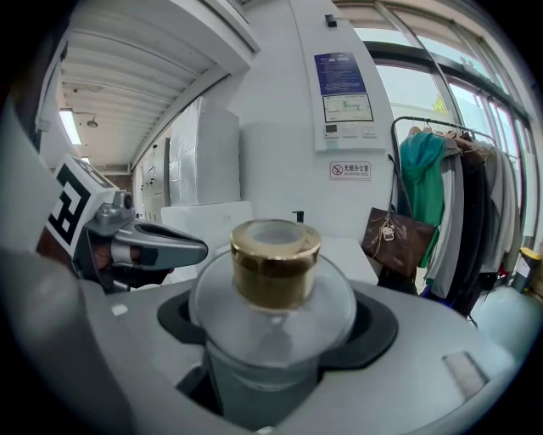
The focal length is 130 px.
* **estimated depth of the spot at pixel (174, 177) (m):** 0.745
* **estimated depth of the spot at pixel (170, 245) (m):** 0.106
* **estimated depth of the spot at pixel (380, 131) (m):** 0.517
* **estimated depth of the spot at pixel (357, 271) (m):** 0.402
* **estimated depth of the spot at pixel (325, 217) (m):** 0.766
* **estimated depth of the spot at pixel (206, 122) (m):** 0.611
